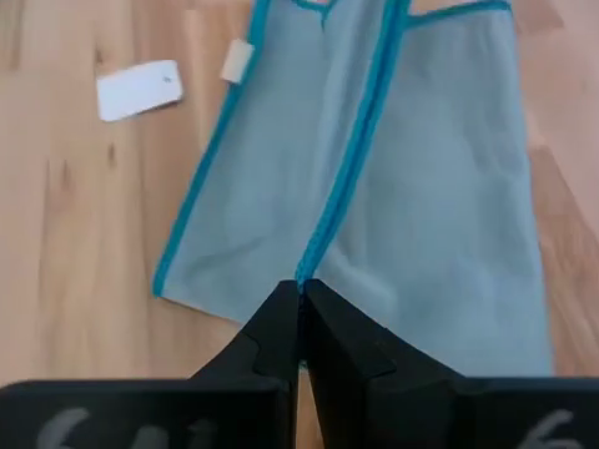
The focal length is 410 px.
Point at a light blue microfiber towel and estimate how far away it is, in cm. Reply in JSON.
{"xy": [358, 192], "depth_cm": 19.9}
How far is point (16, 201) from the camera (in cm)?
21.5
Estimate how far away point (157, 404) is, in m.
0.035
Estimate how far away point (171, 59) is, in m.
0.248
